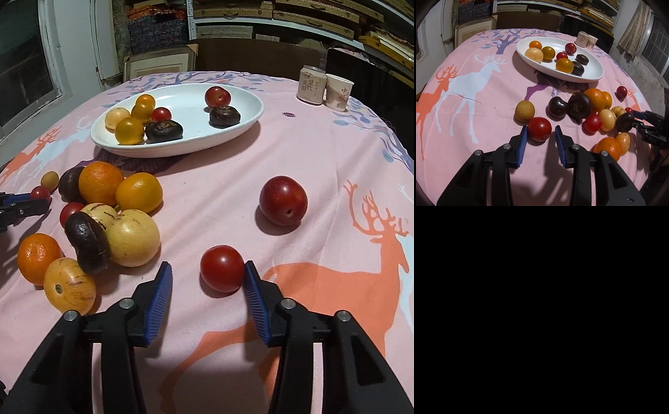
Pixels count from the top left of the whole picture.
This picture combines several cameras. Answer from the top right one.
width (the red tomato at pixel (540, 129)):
2.8 cm
